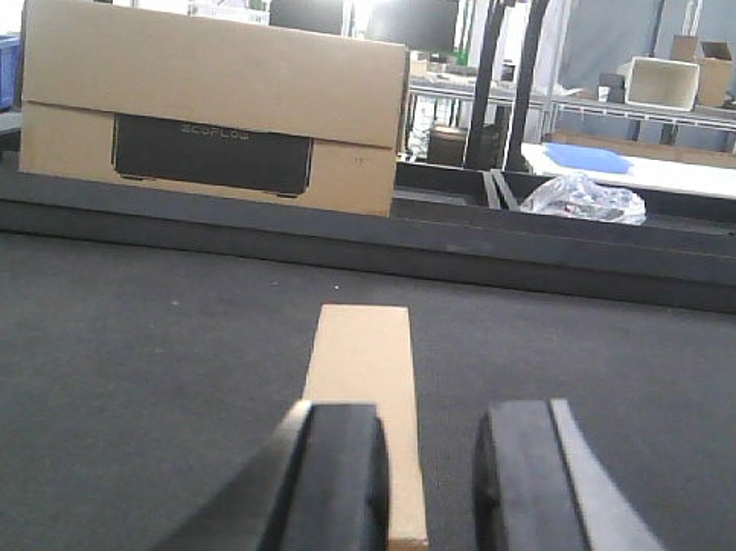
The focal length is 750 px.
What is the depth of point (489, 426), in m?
0.106
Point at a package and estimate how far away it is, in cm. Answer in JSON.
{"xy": [364, 359], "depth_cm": 38.0}
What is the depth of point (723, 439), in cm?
68.1
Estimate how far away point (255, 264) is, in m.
0.974
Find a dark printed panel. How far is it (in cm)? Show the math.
Pixel: (214, 156)
Edges: (113, 144), (309, 167)
Size in pixels = sqrt((309 - 113)**2 + (167 - 144)**2) = 197 px
True size ~ 24.9 cm
Depth = focal length * true size / size in pixels = 750 * 24.9 / 197 = 94.8 cm
